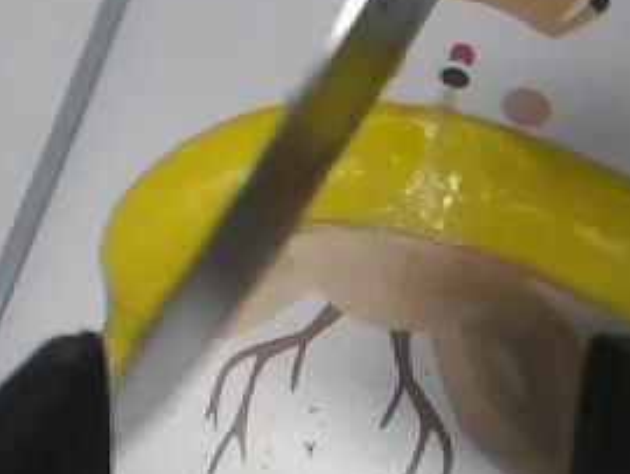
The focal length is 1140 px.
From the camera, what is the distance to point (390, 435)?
31.2 centimetres

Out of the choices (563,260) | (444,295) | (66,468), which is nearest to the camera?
(66,468)

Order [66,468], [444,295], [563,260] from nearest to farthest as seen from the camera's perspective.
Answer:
[66,468] → [563,260] → [444,295]

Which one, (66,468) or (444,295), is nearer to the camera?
(66,468)

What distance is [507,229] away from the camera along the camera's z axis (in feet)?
0.903

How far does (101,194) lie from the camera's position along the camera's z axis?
34.0 centimetres

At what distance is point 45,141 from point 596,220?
0.164 metres

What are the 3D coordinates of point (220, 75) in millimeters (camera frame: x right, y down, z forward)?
(-28, -47, 331)

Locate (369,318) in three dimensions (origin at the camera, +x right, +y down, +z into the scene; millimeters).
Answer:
(15, 22, 316)

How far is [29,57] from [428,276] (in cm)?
13.7

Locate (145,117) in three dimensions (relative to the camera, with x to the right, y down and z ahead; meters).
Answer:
(-0.050, -0.035, 0.337)

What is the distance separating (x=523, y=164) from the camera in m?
0.286

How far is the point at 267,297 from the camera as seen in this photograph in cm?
32.3

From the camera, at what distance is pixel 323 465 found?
314 millimetres

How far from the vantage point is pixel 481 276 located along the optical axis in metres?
0.310

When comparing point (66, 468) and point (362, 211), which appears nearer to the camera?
point (66, 468)

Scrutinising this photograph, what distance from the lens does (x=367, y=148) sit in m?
0.289

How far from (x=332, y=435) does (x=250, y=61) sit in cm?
10.7

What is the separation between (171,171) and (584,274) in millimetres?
106

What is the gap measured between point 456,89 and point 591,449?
0.217 meters

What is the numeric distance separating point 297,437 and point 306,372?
0.057 feet

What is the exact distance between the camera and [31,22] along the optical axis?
342mm
